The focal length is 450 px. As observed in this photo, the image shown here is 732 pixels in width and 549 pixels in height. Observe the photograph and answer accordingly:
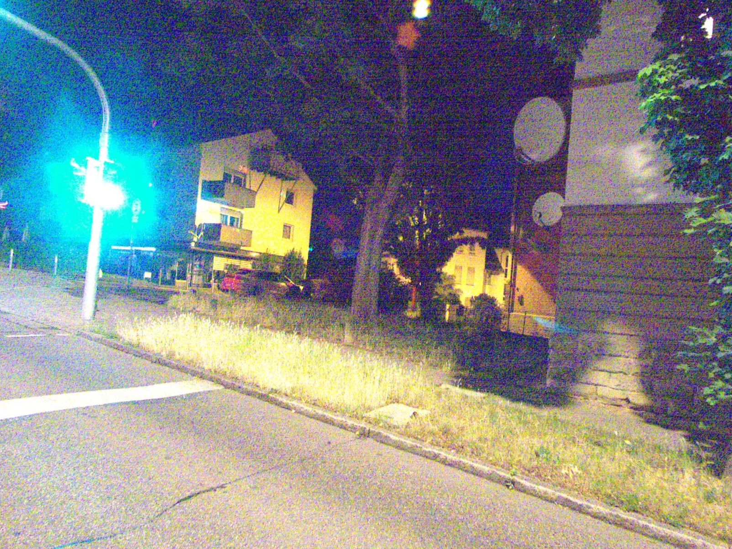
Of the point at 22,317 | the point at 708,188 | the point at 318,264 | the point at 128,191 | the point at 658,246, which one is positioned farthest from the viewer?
the point at 318,264

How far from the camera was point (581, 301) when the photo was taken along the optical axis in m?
6.89

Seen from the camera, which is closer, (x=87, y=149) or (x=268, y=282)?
(x=268, y=282)

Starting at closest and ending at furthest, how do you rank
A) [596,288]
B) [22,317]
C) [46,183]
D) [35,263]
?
[596,288] < [22,317] < [35,263] < [46,183]

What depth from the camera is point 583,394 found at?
22.1 feet

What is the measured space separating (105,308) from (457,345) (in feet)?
28.7

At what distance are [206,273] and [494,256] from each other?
2641 cm

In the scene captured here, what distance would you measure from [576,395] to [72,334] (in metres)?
8.57

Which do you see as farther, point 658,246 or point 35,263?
point 35,263

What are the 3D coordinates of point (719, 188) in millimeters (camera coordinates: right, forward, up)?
(3152, 3835, 735)

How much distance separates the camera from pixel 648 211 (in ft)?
21.2

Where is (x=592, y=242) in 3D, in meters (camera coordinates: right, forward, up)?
(3.56, 6.89, 0.49)

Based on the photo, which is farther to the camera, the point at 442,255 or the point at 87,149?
the point at 87,149

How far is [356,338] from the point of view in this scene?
10.3 meters

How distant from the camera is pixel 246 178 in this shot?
33.3 meters

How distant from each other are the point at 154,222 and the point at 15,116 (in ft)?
31.1

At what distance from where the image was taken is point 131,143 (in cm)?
3683

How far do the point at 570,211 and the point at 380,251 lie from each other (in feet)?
19.1

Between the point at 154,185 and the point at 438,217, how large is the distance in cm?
2119

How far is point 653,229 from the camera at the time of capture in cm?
638

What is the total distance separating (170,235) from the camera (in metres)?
31.6

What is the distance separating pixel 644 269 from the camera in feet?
21.1

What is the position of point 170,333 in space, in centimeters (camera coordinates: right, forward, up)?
(-333, 796, -97)
